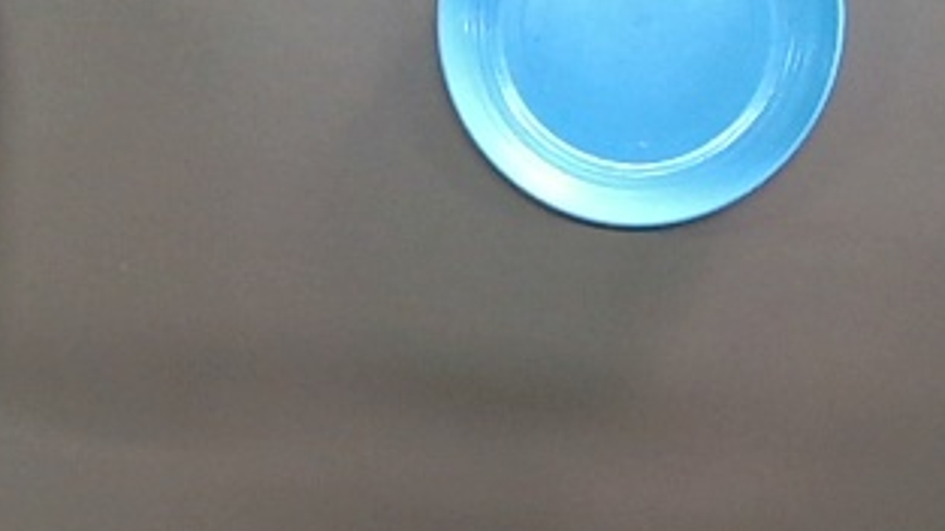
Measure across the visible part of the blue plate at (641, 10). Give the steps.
Real span ≈ 19.8 cm
Opposite edges: (439, 19), (843, 19)
Apparent span = 843 - 439 = 404 px
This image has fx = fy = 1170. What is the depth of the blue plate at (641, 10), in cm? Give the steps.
Depth = focal length * real span / apparent span = 1170 * 19.8 / 404 = 57.3 cm
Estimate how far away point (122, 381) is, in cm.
64.5
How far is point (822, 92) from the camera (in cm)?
57.6
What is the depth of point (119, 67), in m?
0.61
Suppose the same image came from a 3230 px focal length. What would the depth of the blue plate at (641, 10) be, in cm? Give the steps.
Depth = focal length * real span / apparent span = 3230 * 19.8 / 404 = 158.3 cm
